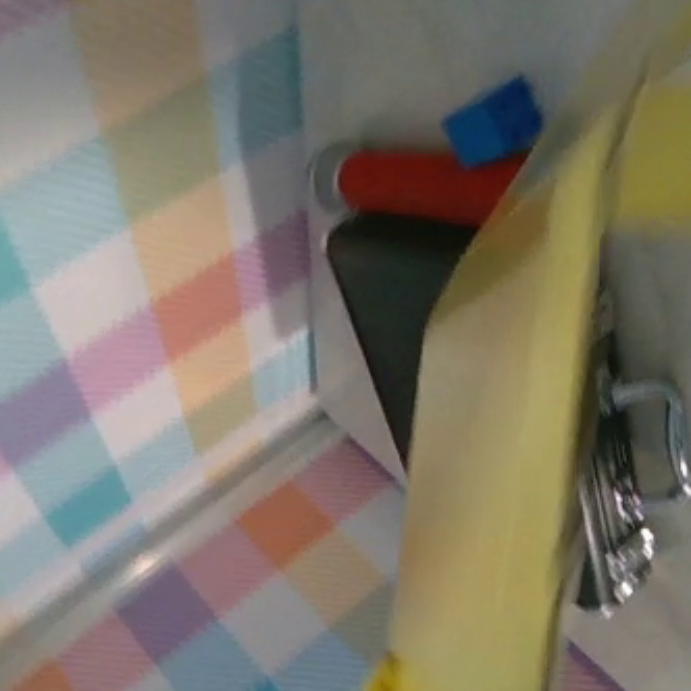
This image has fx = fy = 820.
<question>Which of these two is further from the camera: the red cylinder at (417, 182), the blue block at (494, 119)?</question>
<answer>The red cylinder</answer>
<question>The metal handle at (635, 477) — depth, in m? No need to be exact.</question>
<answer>About 0.56 metres</answer>
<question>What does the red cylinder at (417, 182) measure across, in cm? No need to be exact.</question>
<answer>About 4 centimetres</answer>
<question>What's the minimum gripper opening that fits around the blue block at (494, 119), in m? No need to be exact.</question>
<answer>About 0.04 metres</answer>
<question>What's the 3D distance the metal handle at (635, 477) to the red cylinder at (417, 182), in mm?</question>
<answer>About 253 millimetres</answer>
